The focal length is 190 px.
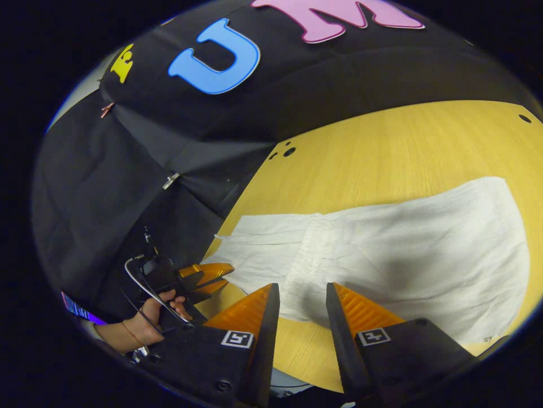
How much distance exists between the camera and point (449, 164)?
18.8 cm

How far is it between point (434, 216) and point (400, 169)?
15.6cm

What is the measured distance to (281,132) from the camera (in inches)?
26.91

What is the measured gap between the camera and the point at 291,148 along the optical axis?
2.198 feet

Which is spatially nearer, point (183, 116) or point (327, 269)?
point (327, 269)

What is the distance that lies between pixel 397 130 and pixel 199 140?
825 millimetres

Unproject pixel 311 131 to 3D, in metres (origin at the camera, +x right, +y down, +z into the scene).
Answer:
(0.151, -0.331, 0.668)

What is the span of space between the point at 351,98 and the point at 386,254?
1.742 ft

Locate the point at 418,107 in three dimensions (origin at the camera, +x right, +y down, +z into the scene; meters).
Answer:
(0.412, -0.333, 0.329)

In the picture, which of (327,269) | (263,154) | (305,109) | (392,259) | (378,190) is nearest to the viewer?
(392,259)

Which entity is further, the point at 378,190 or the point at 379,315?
the point at 378,190

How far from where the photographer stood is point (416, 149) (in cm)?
26.4

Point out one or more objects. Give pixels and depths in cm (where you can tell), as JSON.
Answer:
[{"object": "waist", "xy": [315, 249]}, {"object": "black cloth wall", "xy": [123, 170]}, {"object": "trousers", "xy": [388, 249], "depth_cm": 17.1}]

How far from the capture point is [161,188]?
0.830m

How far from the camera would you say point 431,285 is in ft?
0.351

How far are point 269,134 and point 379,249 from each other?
2.180 feet

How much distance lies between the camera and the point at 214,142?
803 mm

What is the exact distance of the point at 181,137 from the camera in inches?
30.67
